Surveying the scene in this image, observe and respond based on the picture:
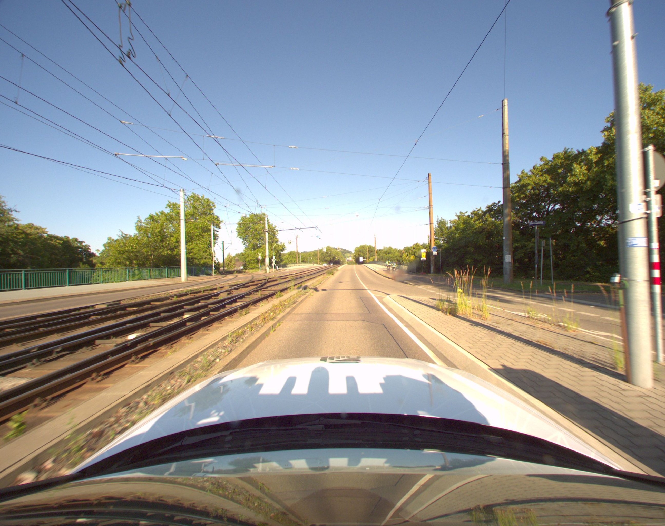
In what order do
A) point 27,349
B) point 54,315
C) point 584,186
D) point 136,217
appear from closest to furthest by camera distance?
point 27,349 → point 54,315 → point 584,186 → point 136,217

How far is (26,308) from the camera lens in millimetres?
9591

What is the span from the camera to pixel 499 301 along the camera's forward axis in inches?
383

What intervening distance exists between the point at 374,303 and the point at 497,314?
170 inches

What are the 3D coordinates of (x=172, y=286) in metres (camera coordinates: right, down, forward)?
(-12.49, 1.86, 18.91)

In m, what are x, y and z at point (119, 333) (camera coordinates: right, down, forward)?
(-4.69, 1.53, 5.37)

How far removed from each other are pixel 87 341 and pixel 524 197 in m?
31.6

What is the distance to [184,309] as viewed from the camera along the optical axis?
8.81 meters

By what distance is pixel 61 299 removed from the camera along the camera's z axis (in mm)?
11829

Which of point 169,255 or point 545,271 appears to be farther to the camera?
point 169,255

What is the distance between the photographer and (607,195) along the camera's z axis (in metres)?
16.6

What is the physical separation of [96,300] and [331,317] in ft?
37.2

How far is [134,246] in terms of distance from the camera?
24.2 m

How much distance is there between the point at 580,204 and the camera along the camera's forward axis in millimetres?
16088

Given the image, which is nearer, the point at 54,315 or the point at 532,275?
the point at 54,315

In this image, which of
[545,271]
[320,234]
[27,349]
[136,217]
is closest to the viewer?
[27,349]

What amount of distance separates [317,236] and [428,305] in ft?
108

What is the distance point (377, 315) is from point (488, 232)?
19.3 meters

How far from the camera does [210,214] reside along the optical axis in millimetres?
45092

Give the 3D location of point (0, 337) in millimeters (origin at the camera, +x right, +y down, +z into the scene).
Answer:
(-6961, 1543, 5140)

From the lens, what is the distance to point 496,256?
21.6 m

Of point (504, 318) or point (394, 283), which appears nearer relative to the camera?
point (504, 318)

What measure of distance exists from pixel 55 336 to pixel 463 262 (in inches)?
1072
